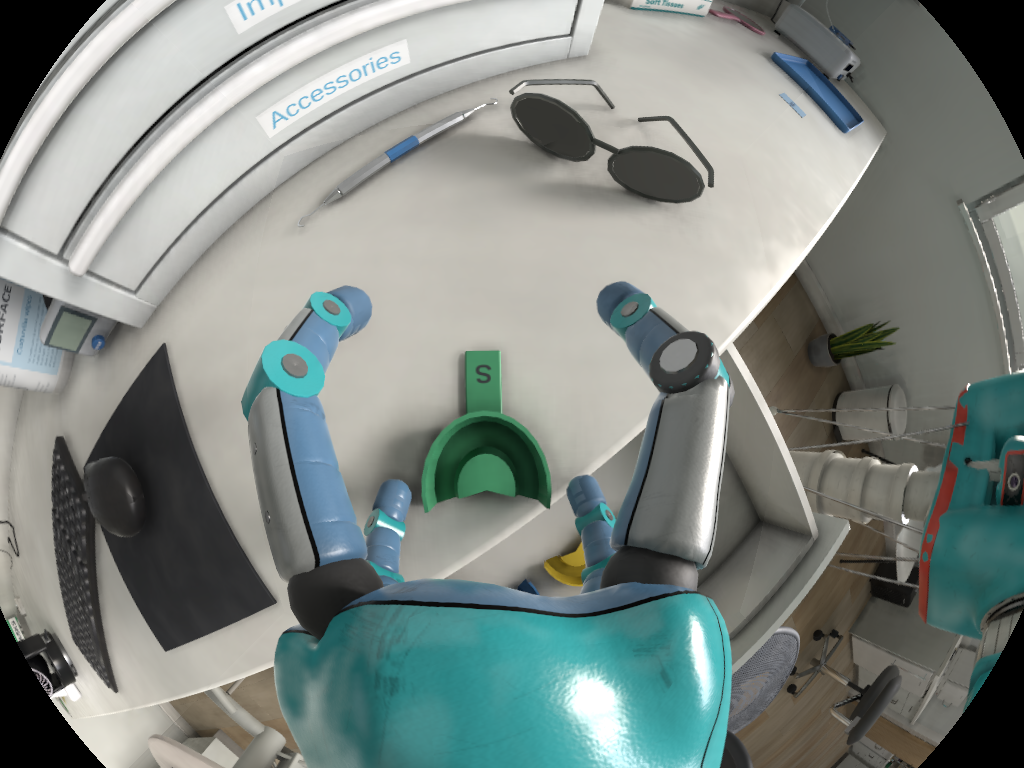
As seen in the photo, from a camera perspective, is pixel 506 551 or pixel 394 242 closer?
pixel 394 242

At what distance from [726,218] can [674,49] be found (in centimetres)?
29.1

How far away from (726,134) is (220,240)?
440 mm

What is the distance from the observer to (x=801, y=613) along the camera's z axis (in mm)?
995

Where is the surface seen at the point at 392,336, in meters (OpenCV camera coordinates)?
(-0.062, -0.025, 0.168)

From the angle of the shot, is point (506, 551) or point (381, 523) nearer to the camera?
point (381, 523)

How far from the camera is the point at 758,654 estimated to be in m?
0.392

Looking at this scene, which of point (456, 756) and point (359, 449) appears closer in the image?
point (456, 756)

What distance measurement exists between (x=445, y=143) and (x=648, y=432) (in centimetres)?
22.4

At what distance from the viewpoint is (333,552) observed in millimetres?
39

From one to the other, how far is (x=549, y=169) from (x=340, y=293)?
16.8 cm

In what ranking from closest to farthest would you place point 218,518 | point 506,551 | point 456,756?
1. point 456,756
2. point 218,518
3. point 506,551

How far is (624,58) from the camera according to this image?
21.5 cm

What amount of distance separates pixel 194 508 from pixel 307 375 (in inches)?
8.18

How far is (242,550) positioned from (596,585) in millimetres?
205

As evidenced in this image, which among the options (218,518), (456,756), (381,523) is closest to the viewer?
(456,756)

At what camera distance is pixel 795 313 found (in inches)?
45.22

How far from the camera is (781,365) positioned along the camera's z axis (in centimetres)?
110.8

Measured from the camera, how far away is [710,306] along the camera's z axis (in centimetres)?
18.4

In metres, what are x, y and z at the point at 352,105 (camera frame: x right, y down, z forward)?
(-0.108, -0.188, 0.154)

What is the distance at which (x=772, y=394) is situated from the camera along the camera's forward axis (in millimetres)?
1089

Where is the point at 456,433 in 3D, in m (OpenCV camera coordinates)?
(-0.027, 0.024, 0.163)

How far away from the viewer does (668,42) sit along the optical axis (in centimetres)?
23.2
